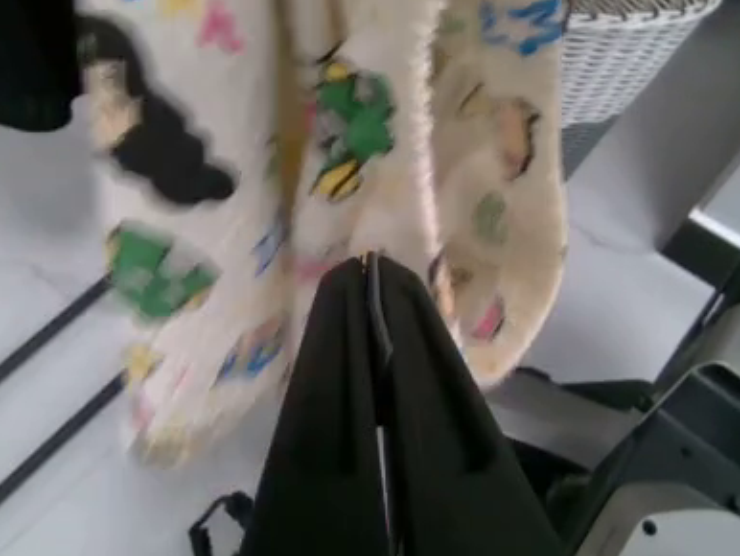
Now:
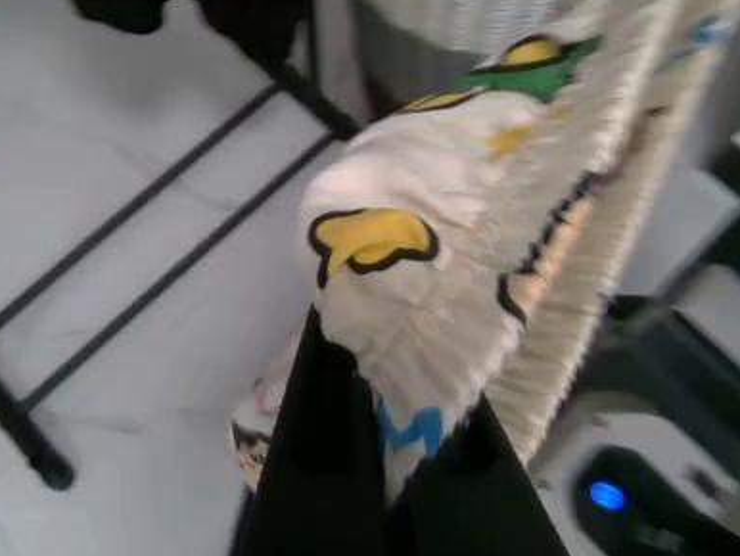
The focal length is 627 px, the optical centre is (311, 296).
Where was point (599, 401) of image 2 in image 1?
[640, 498]
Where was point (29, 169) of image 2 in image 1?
out of view
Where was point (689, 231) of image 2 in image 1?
[661, 319]
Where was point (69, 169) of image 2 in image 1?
out of view
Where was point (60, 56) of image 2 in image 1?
out of view
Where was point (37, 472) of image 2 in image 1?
out of view
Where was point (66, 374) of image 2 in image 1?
out of view
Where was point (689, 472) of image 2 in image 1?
out of view
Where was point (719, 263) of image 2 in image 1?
out of view
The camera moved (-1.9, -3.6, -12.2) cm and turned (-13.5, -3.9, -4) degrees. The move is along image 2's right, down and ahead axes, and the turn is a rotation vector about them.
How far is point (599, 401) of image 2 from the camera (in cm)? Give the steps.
Match in image 1: (640, 498)
Lens distortion: small
Without the rotation = (640, 498) rotated by (13.5, 3.9, 4) degrees = (668, 371)
Shift in x = 668 - 599 = 69 px
Pixels from centre = 668 - 311 = 357 px
Depth = (focal length * move right - pixels from centre * move ahead) / shift = (627 * (-1.9) - 357 * (-12.2)) / 69 = (-1191.3 - (-4355.4)) / 69 = 3164.1 / 69 = 45.9 cm
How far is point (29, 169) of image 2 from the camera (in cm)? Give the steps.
Match in image 1: out of view, so can't triangulate
Depth ~ 108.7 cm
